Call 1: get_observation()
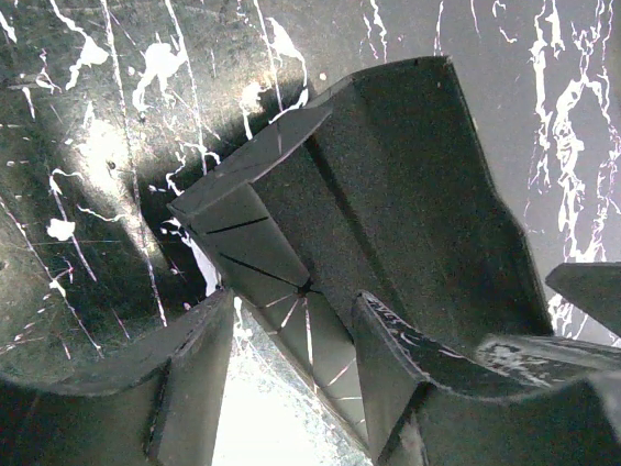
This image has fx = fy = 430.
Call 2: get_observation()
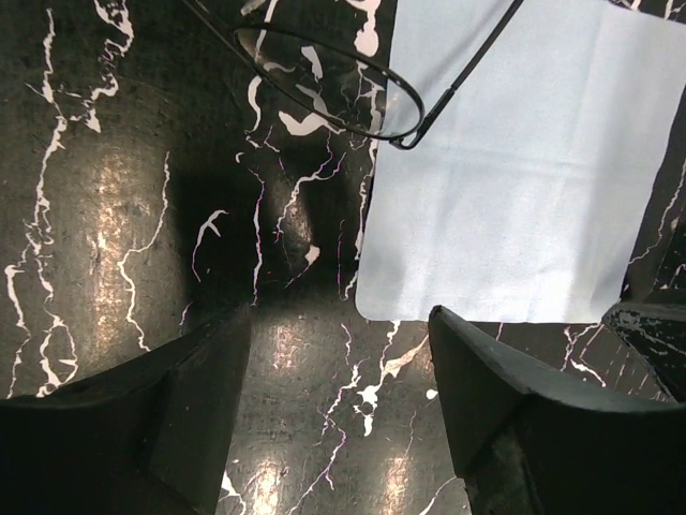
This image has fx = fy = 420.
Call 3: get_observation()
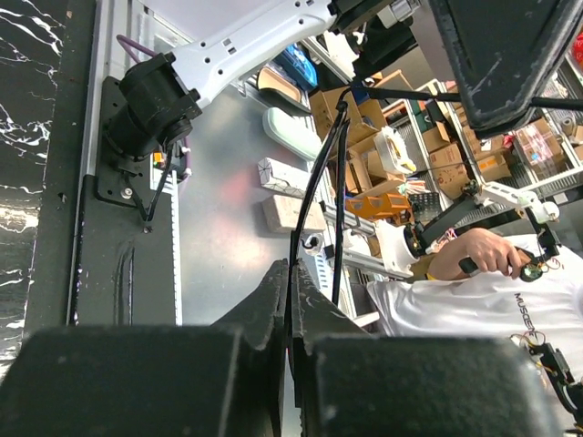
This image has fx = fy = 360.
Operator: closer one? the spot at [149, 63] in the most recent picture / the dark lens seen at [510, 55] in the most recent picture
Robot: dark lens seen at [510, 55] in the most recent picture
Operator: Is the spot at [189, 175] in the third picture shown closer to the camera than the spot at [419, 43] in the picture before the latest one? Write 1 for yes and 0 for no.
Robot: 0
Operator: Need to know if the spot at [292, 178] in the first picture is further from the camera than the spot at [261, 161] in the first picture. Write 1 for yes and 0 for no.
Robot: 1
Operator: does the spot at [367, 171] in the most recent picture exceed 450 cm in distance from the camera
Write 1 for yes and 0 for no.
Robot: 0
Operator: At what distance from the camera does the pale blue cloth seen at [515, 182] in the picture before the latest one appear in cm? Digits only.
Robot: 17.5
